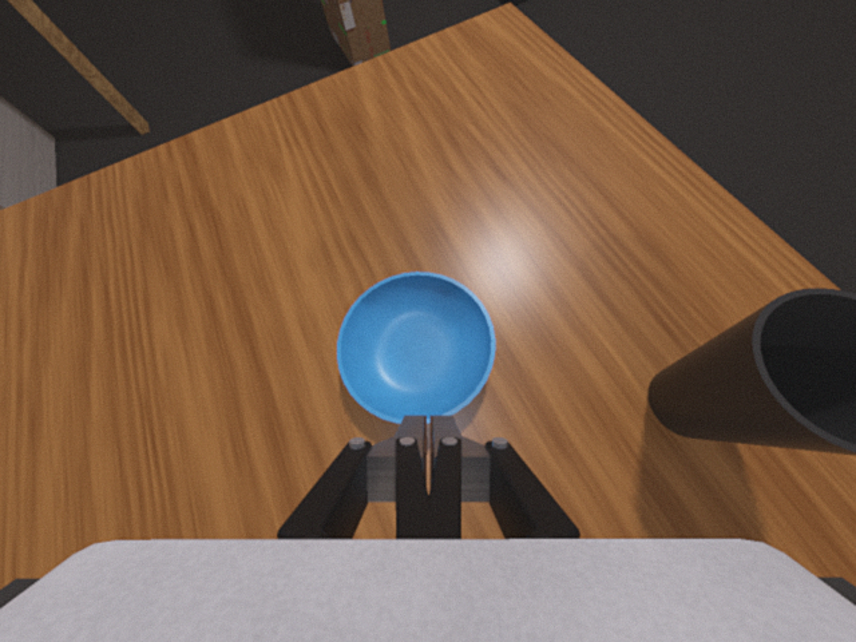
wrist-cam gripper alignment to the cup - Right 14.3 cm; up 1.1 cm
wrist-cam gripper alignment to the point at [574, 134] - Right 15.1 cm; up 21.5 cm
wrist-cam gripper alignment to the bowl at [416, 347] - Left 0.9 cm; up 0.9 cm
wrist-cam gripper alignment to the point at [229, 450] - Left 15.2 cm; down 6.7 cm
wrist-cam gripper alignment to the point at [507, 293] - Right 6.7 cm; up 5.2 cm
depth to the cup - 14.9 cm
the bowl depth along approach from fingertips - 13.8 cm
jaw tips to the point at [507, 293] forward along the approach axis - 15.7 cm
